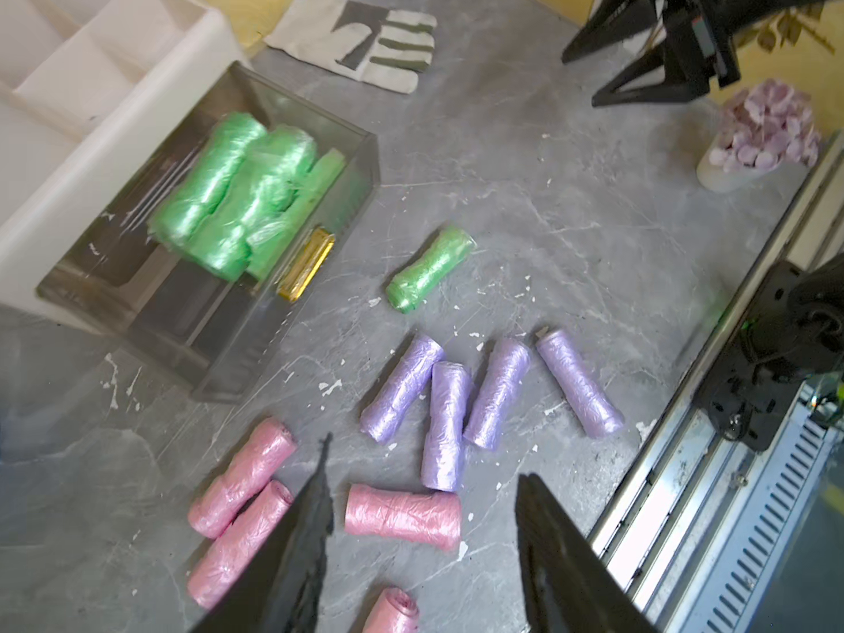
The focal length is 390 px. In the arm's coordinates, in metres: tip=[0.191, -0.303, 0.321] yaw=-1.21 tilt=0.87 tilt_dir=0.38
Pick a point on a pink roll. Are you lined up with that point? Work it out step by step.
Pink roll: at (270, 447)
Spot straight below the gripper: (424, 463)
Gap right in the picture ≈ -0.143 m
Gap up in the picture ≈ 0.014 m
Picture right, in the arm's axes = (cos(yaw), sin(yaw)) = (cos(-1.21), sin(-1.21)) = (0.353, -0.936)
Picture up, in the arm's axes = (-sin(yaw), cos(yaw)) = (0.936, 0.353)
Move = gap right × picture right + gap up × picture up = -0.143 × (0.353, -0.936) + 0.014 × (0.936, 0.353) = (-0.037, 0.139) m
Target = tip + move = (0.191, -0.303) + (-0.037, 0.139) = (0.154, -0.164) m
Distance to move = √((-0.037)² + 0.139²) = 0.144 m
Lined up (within 0.02 m)? 0.144 ≥ 0.02, so no
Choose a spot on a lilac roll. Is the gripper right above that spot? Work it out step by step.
Lilac roll: at (601, 418)
Spot straight below the gripper: (424, 463)
Gap right in the picture ≈ 0.165 m
Gap up in the picture ≈ 0.036 m
Picture right, in the arm's axes = (cos(yaw), sin(yaw)) = (cos(-1.21), sin(-1.21)) = (0.353, -0.936)
Picture up, in the arm's axes = (-sin(yaw), cos(yaw)) = (0.936, 0.353)
Move = gap right × picture right + gap up × picture up = 0.165 × (0.353, -0.936) + 0.036 × (0.936, 0.353) = (0.092, -0.142) m
Target = tip + move = (0.191, -0.303) + (0.092, -0.142) = (0.283, -0.445) m
Distance to move = √(0.092² + (-0.142)²) = 0.169 m
Lined up (within 0.02 m)? 0.169 ≥ 0.02, so no
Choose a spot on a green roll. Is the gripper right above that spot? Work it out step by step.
Green roll: at (409, 288)
Spot straight below the gripper: (424, 463)
Gap right in the picture ≈ -0.015 m
Gap up in the picture ≈ 0.159 m
Picture right, in the arm's axes = (cos(yaw), sin(yaw)) = (cos(-1.21), sin(-1.21)) = (0.353, -0.936)
Picture up, in the arm's axes = (-sin(yaw), cos(yaw)) = (0.936, 0.353)
Move = gap right × picture right + gap up × picture up = -0.015 × (0.353, -0.936) + 0.159 × (0.936, 0.353) = (0.144, 0.070) m
Target = tip + move = (0.191, -0.303) + (0.144, 0.070) = (0.335, -0.233) m
Distance to move = √(0.144² + 0.070²) = 0.160 m
Lined up (within 0.02 m)? 0.160 ≥ 0.02, so no
